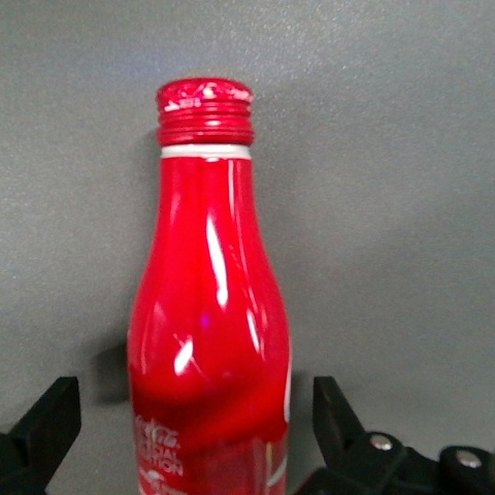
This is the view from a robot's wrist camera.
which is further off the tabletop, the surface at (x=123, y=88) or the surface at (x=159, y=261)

surface at (x=159, y=261)

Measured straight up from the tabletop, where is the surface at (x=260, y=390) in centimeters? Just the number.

3.7

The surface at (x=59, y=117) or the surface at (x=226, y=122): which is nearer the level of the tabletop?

surface at (x=59, y=117)

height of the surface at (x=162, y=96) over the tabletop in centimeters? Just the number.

2.3

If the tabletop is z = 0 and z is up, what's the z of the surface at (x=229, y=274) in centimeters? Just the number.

3.4

